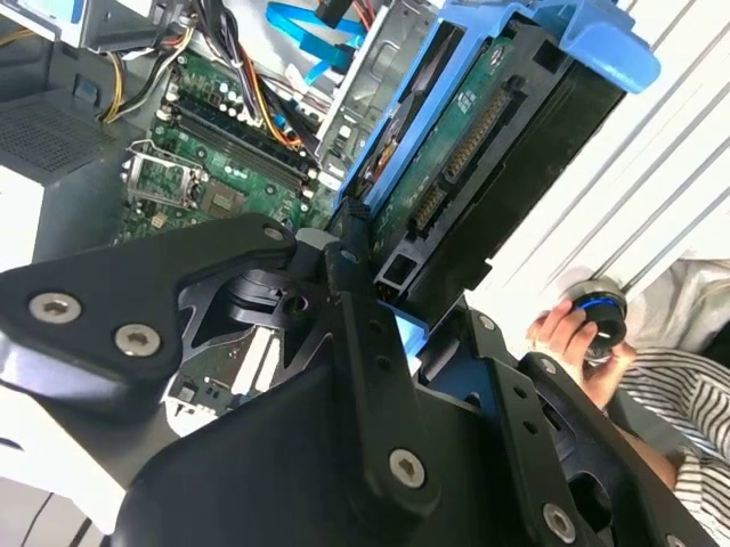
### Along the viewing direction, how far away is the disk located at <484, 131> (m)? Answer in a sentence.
The range from the camera to the disk located at <484, 131> is 0.110 m.

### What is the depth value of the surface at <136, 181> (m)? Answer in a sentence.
From where the picture was taken, the surface at <136, 181> is about 0.440 m away.

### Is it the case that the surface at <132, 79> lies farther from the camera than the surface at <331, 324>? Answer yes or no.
Yes.

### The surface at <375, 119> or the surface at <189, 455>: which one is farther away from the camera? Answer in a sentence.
For the surface at <375, 119> versus the surface at <189, 455>, the deeper object is the surface at <375, 119>.

